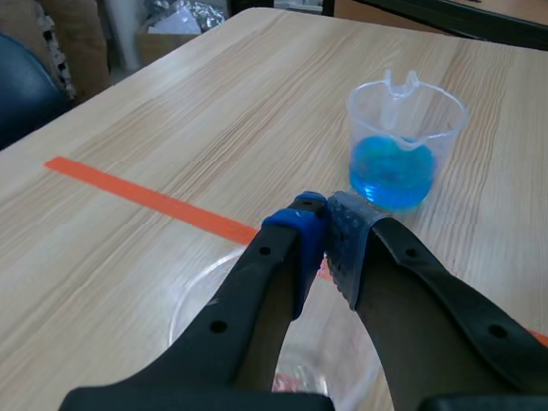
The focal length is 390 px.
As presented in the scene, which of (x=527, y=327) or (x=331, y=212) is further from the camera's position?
(x=527, y=327)

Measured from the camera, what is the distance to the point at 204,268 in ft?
1.005

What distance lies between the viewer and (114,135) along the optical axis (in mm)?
453

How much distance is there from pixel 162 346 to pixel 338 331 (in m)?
0.119

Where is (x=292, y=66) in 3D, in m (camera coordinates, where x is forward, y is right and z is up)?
(0.583, 0.028, 0.208)

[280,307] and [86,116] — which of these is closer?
[280,307]

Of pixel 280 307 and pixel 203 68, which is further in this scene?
pixel 203 68

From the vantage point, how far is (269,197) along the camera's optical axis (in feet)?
1.202

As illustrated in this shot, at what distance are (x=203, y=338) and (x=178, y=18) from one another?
2.091m

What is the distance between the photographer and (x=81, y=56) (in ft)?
5.098

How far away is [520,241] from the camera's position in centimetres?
31.8

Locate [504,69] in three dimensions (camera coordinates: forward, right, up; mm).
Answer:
(566, 345, 205)

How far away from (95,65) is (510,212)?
65.76 inches

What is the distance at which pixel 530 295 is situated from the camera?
0.278 meters

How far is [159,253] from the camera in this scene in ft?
1.051

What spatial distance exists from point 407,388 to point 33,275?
1.031 feet

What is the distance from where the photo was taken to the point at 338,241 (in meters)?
0.110
